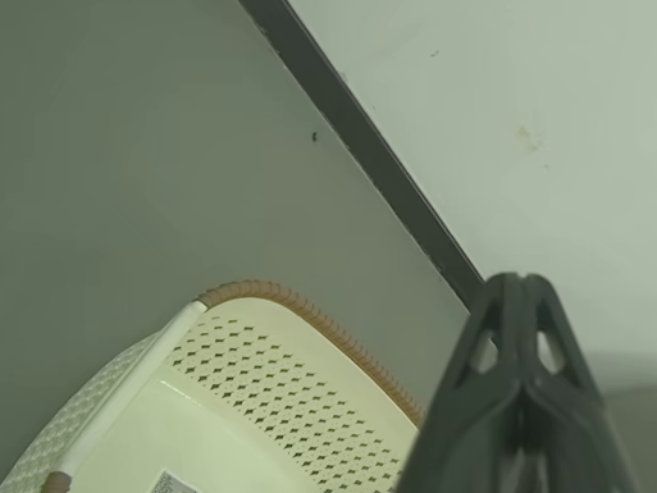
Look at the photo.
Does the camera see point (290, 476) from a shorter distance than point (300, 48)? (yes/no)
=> Yes
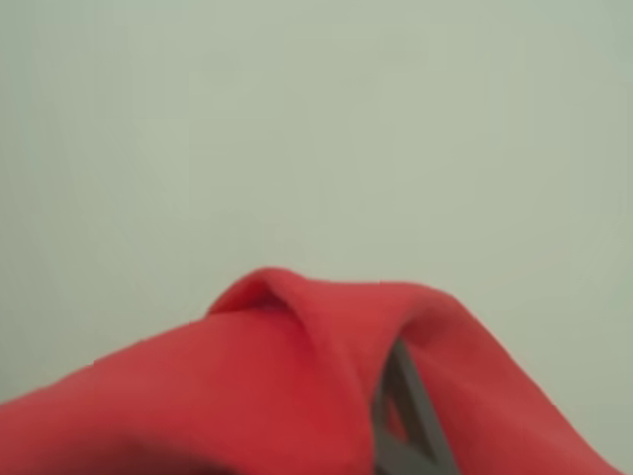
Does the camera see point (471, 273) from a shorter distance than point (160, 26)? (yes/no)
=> Yes
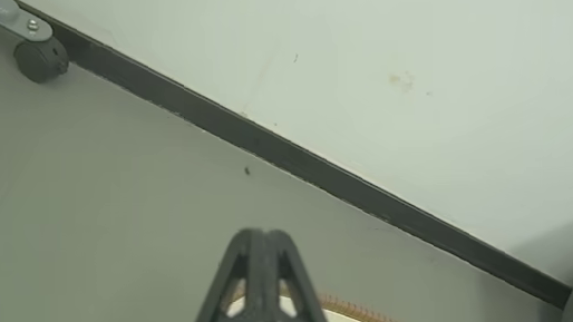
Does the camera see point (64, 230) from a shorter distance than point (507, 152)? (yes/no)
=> Yes
